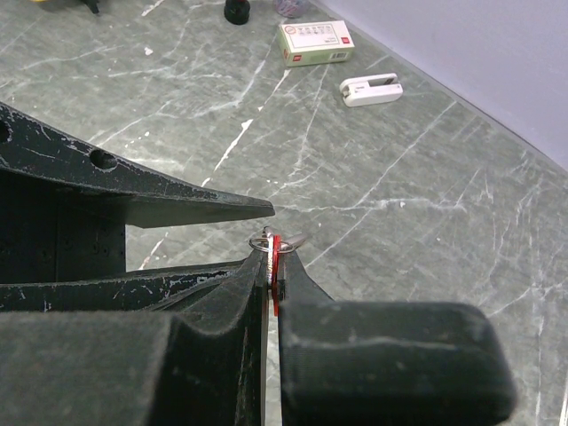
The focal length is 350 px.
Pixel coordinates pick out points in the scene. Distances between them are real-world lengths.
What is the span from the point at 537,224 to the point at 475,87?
266 millimetres

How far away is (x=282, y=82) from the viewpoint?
54.4 cm

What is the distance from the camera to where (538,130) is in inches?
24.87

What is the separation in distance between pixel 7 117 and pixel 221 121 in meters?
0.409

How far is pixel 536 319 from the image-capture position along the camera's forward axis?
53.0 cm

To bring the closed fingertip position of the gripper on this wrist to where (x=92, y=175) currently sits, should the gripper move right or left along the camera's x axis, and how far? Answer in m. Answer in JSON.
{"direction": "left", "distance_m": 0.066}

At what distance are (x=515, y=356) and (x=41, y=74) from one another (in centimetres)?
76.1

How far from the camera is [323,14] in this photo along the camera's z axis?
24.29 inches

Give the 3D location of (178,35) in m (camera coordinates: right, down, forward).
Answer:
(-0.169, -0.265, 0.523)

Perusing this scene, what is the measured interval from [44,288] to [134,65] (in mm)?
473

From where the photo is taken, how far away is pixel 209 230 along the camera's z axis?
1.459 feet

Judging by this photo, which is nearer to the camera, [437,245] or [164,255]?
[164,255]

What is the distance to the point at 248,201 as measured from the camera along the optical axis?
16.6 centimetres

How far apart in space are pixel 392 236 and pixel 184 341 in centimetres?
50.1

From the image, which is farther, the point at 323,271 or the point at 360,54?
the point at 360,54

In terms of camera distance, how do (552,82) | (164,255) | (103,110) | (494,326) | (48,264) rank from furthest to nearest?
(552,82), (494,326), (103,110), (164,255), (48,264)

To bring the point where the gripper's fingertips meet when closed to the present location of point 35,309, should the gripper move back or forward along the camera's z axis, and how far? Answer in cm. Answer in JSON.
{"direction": "back", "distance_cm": 5.0}

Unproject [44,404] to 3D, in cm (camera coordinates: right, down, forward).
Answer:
(-2.1, 1.6, 2.9)

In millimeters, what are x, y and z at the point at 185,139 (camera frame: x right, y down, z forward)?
(-144, -96, 474)

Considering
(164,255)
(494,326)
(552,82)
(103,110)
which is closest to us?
(164,255)

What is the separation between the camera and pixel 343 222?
19.52 inches

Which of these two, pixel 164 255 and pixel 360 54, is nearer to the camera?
pixel 164 255

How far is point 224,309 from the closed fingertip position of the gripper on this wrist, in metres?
0.070

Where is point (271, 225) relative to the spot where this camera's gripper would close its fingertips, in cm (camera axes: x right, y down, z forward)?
(-2.3, 0.4, 31.7)

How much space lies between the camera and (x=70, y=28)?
0.481 m

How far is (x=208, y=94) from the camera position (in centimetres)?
50.4

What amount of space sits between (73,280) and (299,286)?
0.097 m
